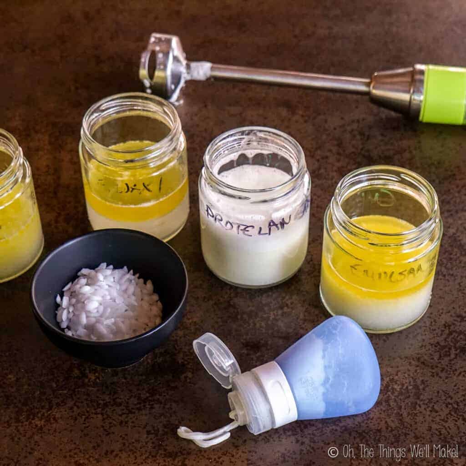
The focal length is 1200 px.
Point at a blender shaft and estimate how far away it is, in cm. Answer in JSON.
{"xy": [291, 78], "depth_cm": 81.2}
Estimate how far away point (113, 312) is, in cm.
67.2
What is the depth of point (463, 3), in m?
0.923
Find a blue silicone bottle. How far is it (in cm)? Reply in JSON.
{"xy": [294, 380], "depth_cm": 63.6}
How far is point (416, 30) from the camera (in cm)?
90.3
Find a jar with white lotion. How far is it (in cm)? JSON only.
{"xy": [255, 207], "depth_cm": 67.8}
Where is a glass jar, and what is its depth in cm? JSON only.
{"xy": [380, 247], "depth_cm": 65.9}
